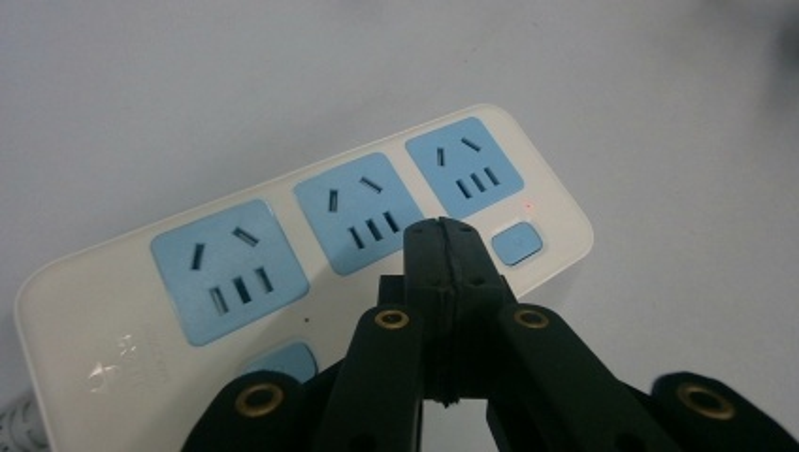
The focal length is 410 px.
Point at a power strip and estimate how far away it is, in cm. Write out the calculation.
Location: (225, 292)
Edges: (35, 386), (561, 184)
Size in the image = √((561 − 35)² + (386 − 184)²) = 563 px
Physical size ≈ 16.6 cm
Distance from the camera = focal length × physical size ÷ size in the image = 410 × 16.6 ÷ 563 = 12.1 cm
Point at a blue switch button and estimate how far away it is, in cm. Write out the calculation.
Location: (517, 243)
Edges: (509, 227), (525, 259)
Size in the image = √((525 − 509)² + (259 − 227)²) = 36 px
Physical size ≈ 1.2 cm
Distance from the camera = focal length × physical size ÷ size in the image = 410 × 1.2 ÷ 36 = 13.7 cm
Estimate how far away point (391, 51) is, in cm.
20.4
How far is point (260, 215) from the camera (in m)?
0.122
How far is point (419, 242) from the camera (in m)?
0.094
